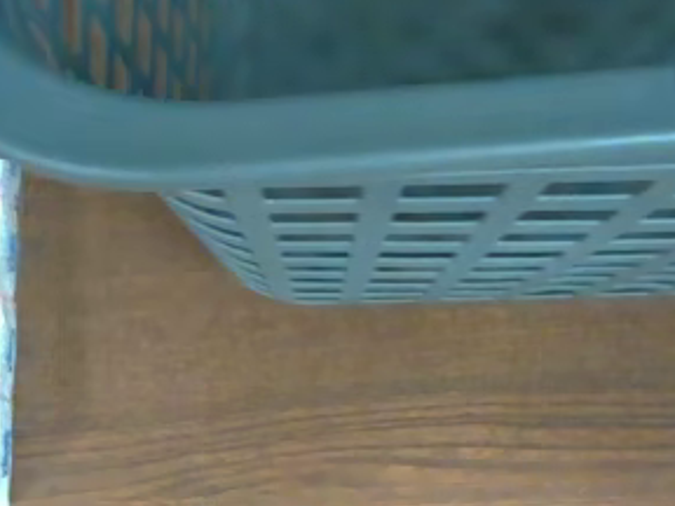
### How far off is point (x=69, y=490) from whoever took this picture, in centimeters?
Depth: 37.5cm.

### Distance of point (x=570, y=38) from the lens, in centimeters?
Somewhere near 42.9cm.

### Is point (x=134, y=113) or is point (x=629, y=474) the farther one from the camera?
Point (x=629, y=474), by depth.

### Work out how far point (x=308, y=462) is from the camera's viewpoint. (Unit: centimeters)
Somewhere near 38.2cm.

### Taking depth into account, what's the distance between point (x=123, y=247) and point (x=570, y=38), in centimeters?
Approximately 27.1cm.

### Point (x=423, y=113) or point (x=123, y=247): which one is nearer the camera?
Should be point (x=423, y=113).

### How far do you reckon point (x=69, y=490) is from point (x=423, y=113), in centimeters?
My estimate is 32.0cm.

